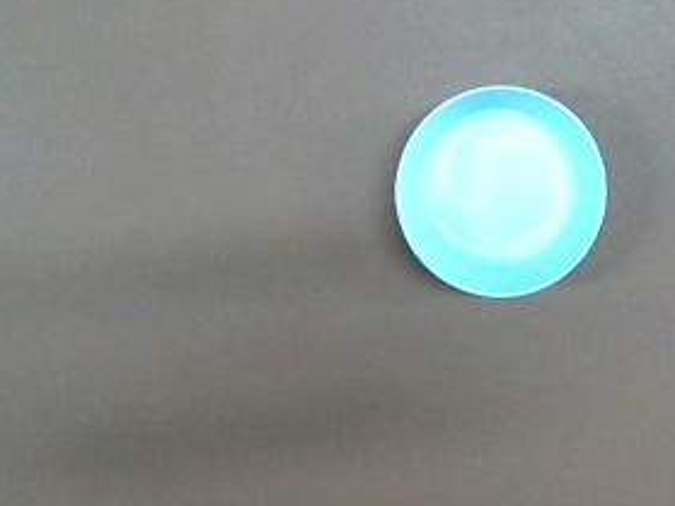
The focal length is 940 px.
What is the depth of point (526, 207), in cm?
56.3
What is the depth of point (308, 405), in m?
0.60
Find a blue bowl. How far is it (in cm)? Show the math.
Location: (499, 192)
Edge pixels: (393, 191), (606, 191)
Size in the image = 606 − 393 = 213 px
True size ≈ 12.5 cm
Distance from the camera = focal length × true size ÷ size in the image = 940 × 12.5 ÷ 213 = 55.2 cm
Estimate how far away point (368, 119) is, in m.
0.56
